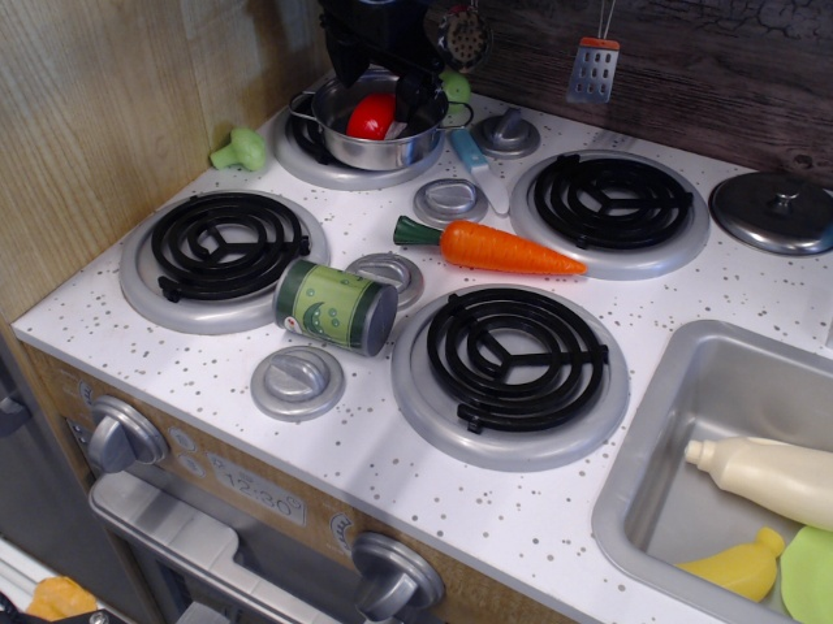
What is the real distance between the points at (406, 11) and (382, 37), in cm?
2.3
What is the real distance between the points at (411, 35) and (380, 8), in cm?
4.1
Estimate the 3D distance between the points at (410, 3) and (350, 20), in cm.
4.5
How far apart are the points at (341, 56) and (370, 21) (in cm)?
5.7
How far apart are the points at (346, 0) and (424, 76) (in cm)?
7.5
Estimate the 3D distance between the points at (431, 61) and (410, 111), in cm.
4.5
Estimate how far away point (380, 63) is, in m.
0.545
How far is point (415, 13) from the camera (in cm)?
52.0
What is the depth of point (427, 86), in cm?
53.0
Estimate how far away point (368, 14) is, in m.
0.499
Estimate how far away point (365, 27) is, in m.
0.513
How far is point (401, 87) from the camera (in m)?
0.533
